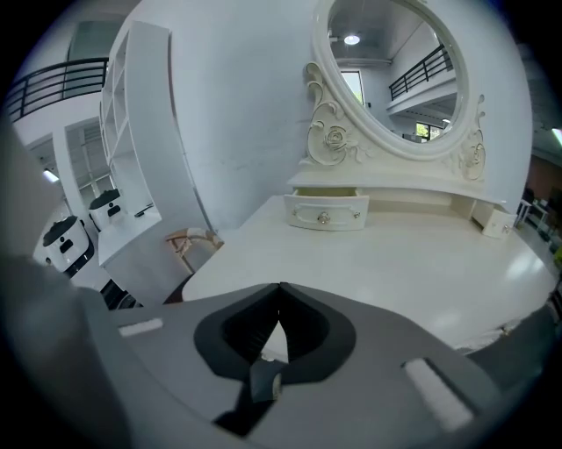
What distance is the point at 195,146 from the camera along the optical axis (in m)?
0.566

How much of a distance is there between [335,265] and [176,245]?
0.738 m

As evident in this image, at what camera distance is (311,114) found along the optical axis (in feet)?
1.178

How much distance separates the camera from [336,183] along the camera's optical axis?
0.939 ft

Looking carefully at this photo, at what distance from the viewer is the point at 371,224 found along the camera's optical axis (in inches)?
11.23

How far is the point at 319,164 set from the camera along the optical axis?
39.3 centimetres

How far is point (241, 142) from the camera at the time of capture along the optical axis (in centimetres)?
48.8

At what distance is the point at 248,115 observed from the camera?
421 millimetres

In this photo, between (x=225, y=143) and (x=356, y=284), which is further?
(x=225, y=143)

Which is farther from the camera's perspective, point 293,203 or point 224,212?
point 224,212

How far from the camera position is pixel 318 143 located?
14.21 inches

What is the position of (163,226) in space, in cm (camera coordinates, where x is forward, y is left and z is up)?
(54.5, 59.6, -2.2)

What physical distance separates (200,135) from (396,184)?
31.40 inches

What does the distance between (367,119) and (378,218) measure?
28.1 centimetres

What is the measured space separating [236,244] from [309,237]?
0.164m

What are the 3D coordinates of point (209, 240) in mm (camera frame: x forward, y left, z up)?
(509, 298, -76)
